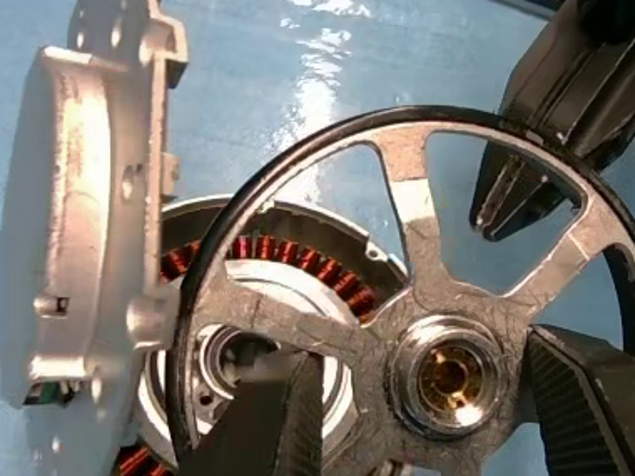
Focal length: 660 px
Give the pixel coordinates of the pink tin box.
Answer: The camera can't see the pink tin box from here.
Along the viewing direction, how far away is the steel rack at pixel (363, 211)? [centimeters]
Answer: I don't see any steel rack in this image.
